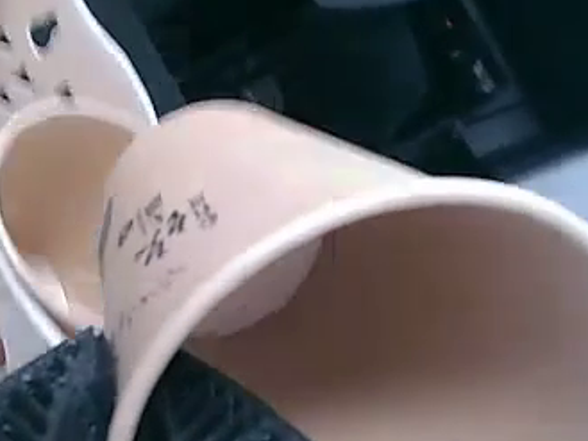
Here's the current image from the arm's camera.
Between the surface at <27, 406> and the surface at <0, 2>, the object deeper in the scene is the surface at <0, 2>.
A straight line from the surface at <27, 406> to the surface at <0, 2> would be 23.3 centimeters long.
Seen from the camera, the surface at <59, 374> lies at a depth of 11.7 centimeters.
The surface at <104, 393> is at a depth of 11.9 centimeters.
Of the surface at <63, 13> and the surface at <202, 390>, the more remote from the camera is the surface at <63, 13>.
